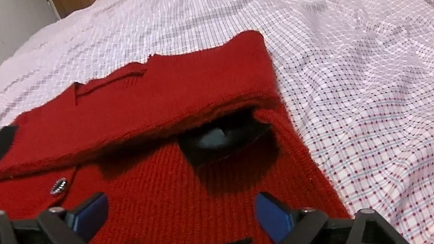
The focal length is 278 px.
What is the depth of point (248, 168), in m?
0.183
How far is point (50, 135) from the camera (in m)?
0.340
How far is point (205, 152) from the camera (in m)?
0.208
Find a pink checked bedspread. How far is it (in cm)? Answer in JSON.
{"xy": [361, 86], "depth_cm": 21.6}
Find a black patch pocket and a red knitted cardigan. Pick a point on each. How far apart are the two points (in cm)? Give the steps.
Black patch pocket: at (225, 142), depth ≈ 20.7 cm
Red knitted cardigan: at (178, 168), depth ≈ 20.7 cm
Difference in the image plane ≈ 4.1 cm
Depth difference = 20.7 - 20.7 = 0.0 cm
Distance = √(difference in the image plane² + depth difference²) = √(4.1² + 0.0²) = 4.1 cm
